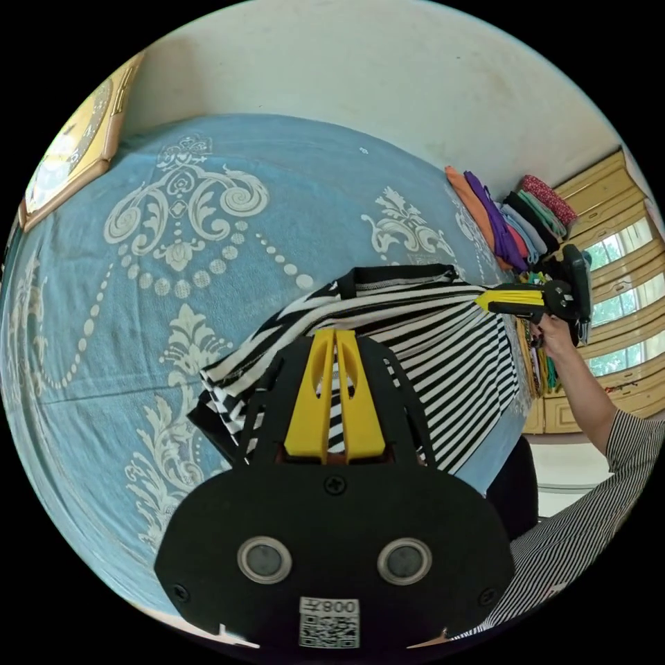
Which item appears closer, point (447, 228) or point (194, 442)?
point (194, 442)

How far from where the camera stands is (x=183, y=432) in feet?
0.84

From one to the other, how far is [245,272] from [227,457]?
13.74 inches

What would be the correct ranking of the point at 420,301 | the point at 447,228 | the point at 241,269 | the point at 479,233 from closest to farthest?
the point at 241,269, the point at 420,301, the point at 447,228, the point at 479,233

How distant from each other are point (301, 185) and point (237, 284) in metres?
0.35

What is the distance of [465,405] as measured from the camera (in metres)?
0.52

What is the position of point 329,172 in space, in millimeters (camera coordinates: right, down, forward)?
(-14, -537, 501)

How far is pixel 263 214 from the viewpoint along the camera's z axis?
1.289ft

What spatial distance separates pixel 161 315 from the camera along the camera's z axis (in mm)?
277

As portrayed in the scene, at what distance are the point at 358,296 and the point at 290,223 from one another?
245mm

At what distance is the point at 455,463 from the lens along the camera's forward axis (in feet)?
1.47

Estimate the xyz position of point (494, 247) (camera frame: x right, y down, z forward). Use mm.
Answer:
(1082, -597, 945)

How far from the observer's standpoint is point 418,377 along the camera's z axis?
1.515 ft

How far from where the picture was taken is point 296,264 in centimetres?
40.4

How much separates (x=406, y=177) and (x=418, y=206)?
20.6cm

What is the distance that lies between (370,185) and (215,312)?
2.160ft

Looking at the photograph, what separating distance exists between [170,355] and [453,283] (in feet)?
2.65

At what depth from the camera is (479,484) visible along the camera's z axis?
506 millimetres

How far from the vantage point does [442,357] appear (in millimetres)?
512

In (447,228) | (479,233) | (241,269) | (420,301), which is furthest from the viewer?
(479,233)

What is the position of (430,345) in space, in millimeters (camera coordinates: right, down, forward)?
(268, 23, 496)

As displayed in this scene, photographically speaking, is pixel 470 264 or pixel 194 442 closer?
pixel 194 442
